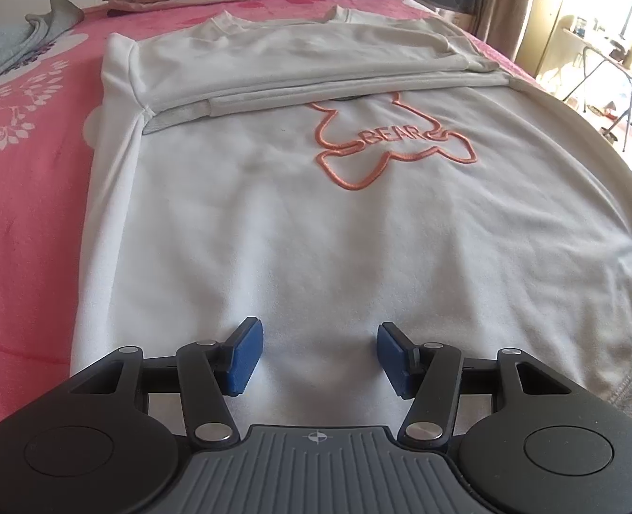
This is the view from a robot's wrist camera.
Question: Depth of point column 552, row 49 from the viewer in m?
Answer: Roughly 1.325 m.

Question: Depth of point column 66, row 286 from the viewer in m?
Answer: Roughly 0.158 m.

Question: Depth of point column 441, row 267 from the viewer in m?
Answer: Roughly 0.186 m.

Question: Depth of point column 524, row 101 from the viewer in m?
Answer: Roughly 0.337 m.

Question: Depth of point column 355, row 132 from the viewer in m?
Answer: Roughly 0.258 m.

